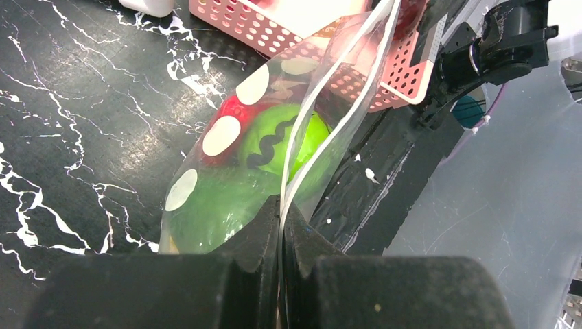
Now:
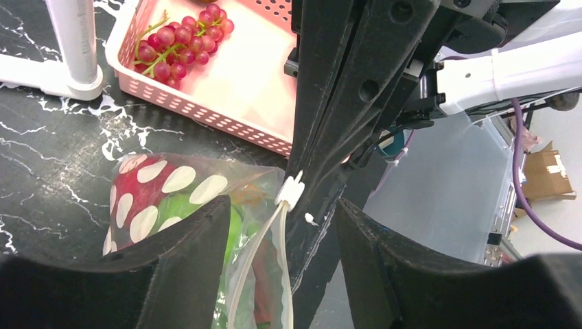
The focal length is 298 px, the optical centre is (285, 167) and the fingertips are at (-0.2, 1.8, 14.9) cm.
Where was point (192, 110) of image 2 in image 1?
[264, 32]
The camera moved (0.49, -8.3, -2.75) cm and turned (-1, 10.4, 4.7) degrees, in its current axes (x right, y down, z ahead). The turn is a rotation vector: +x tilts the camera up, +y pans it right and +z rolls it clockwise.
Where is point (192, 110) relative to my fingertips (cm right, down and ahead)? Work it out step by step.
Same point in image 1: (264, 32)
Lens distortion: small
Without the rotation = (264, 32) rotated by (1, -10.4, -4.7) degrees = (196, 26)
Parallax in y = 26 − 110 = -84 px
Pixels from centre = 26 − 167 = -141 px
Depth = (focal length × move down − pixels from centre × move ahead) ÷ parallax = (298 × (-8.3) − (-141) × (-2.75)) ÷ (-84) = (-2473.4 − 387.75) ÷ (-84) = -2861.15 ÷ (-84) = 34.1 cm
Right of the camera = (x − centre x) × depth ÷ focal length = (192 − 285) × 34.1 ÷ 298 = -10.6 cm
Down from the camera = (y − centre y) × depth ÷ focal length = (110 − 167) × 34.1 ÷ 298 = -6.5 cm
Offset = (right, down, depth) − fingertips = (-10.6, -6.5, 34.1) − (-0.2, 1.8, 14.9) = (-10.4, -8.3, 19.2) cm
Between the fingers? no
